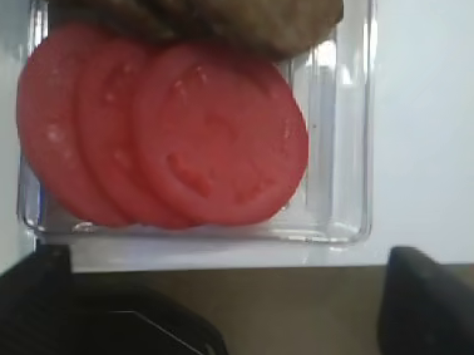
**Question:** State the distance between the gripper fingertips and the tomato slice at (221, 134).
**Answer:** 132 millimeters

